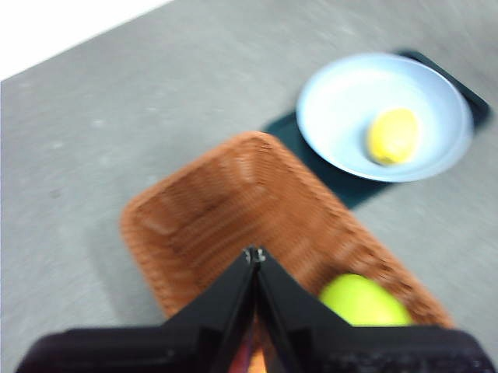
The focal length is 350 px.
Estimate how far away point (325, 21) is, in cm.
58.9
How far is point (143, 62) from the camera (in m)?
0.593
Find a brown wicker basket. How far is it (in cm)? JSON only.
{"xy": [247, 193], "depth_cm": 43.6}
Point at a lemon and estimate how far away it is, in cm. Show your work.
Pixel: (393, 135)
Endpoints: (392, 109), (392, 164)
Apparent size = 164 - 109 = 55 px
True size ≈ 6.5 cm
Distance = focal length × true size / apparent size = 350 × 6.5 / 55 = 41.4 cm
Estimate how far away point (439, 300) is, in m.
0.360
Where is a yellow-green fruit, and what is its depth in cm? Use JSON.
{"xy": [356, 298], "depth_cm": 28.9}
